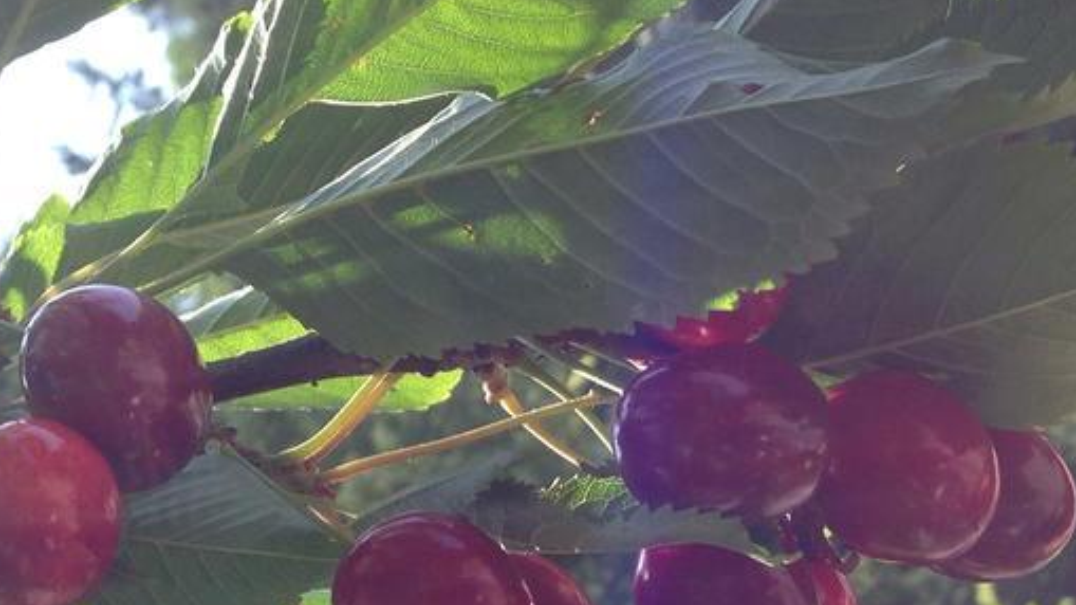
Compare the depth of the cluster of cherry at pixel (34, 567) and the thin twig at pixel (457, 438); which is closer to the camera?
The cluster of cherry
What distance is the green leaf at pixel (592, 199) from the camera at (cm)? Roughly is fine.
26cm
